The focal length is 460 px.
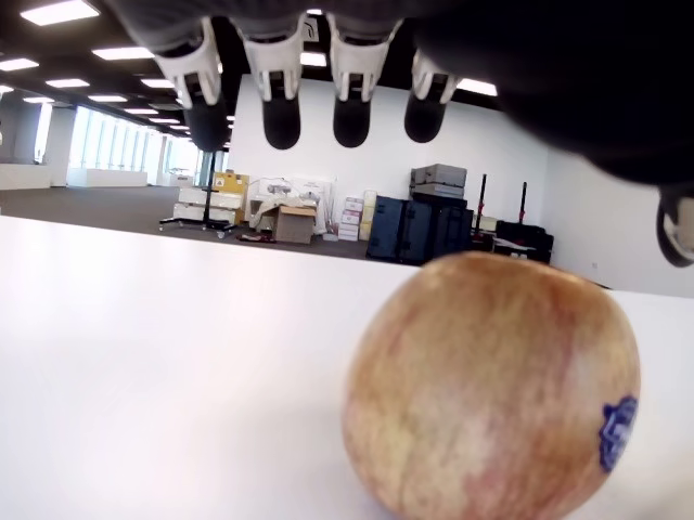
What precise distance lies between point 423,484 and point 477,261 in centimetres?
4.9

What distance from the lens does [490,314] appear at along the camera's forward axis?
0.08m

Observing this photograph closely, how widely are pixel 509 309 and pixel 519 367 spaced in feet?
0.04

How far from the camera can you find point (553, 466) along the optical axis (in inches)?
2.78

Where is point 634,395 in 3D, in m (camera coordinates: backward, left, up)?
(-0.078, -0.063, -0.029)

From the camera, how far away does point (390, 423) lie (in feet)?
0.27

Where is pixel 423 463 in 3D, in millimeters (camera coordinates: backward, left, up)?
(-77, -15, -38)

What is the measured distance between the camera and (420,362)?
3.28 inches

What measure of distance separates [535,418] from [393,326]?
36 mm

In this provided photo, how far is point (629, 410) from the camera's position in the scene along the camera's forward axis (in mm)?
75

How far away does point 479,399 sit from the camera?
0.247 ft

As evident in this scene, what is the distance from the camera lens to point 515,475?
7.1cm

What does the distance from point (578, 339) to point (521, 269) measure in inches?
0.80

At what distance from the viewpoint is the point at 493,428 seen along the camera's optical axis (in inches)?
2.87

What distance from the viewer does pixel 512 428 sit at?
2.84 inches

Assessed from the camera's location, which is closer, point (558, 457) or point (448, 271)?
point (558, 457)

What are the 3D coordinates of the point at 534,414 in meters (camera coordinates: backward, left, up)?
(-0.072, -0.034, -0.027)

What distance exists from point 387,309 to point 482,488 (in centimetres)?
4.5
